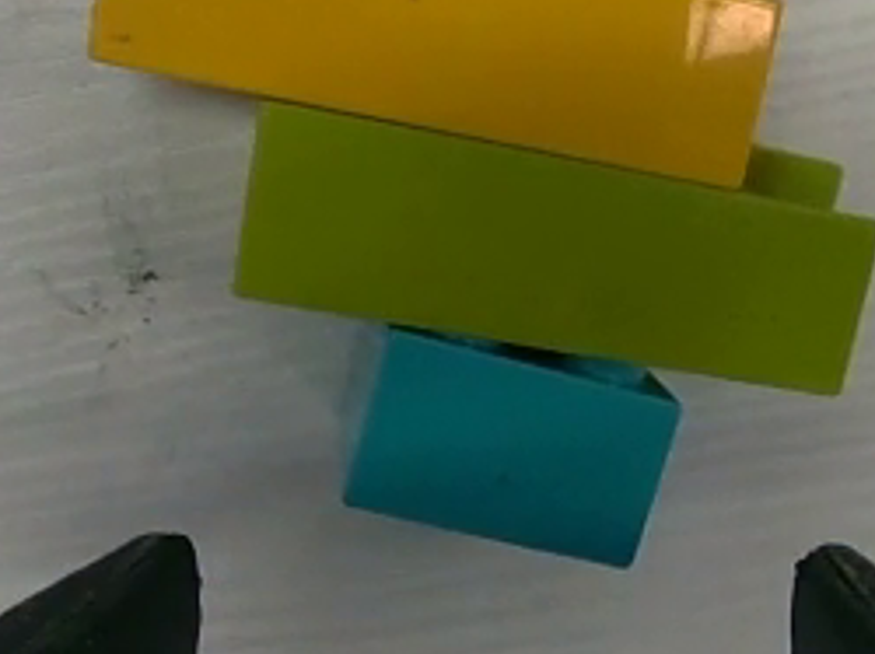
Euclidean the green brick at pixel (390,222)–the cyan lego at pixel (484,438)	1 inch
